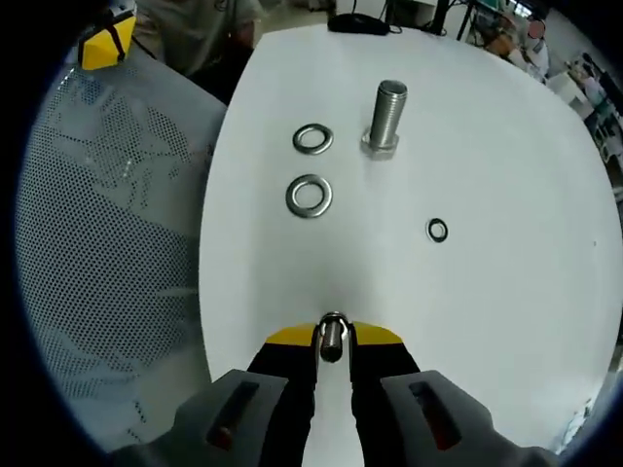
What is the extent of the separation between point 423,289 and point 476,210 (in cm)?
9.0

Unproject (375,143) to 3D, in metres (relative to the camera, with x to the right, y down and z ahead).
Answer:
(0.040, -0.073, 0.154)

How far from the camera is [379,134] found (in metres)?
0.143

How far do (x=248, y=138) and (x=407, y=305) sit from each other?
0.678 ft

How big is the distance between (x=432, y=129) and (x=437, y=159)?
38 mm

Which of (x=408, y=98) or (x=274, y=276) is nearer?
(x=274, y=276)

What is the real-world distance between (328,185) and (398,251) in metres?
0.074

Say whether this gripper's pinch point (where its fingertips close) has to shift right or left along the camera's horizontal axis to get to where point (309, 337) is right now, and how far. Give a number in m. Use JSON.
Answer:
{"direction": "left", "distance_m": 0.019}

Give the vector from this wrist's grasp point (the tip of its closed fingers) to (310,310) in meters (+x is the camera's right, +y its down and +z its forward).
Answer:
(-0.023, 0.001, 0.013)

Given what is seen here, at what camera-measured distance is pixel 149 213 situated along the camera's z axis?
0.132 meters

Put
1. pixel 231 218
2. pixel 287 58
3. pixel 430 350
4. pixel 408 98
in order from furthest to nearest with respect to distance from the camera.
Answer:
pixel 287 58 → pixel 408 98 → pixel 231 218 → pixel 430 350

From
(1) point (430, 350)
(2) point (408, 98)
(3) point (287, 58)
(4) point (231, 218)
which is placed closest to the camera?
(1) point (430, 350)

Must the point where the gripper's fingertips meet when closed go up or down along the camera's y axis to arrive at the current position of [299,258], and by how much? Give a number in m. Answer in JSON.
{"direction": "up", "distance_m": 0.037}

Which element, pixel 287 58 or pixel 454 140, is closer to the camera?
pixel 454 140

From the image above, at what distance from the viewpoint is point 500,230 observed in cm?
14.4

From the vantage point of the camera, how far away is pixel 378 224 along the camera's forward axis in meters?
0.152

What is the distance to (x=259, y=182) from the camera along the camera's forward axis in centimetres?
16.7

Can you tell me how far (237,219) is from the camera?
16.0 centimetres

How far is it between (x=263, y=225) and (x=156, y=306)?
13.1 cm

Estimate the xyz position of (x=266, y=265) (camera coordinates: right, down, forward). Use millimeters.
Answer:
(-45, 24, 150)

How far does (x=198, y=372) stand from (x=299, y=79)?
357 millimetres

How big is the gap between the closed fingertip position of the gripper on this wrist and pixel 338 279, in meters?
0.028

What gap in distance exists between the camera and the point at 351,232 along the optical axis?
15.2cm

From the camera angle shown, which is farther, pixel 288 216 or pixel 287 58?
pixel 287 58

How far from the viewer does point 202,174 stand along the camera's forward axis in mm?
190

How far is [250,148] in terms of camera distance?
17.7 centimetres

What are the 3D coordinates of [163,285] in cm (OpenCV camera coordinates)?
(-15.0, 4.8, 14.1)
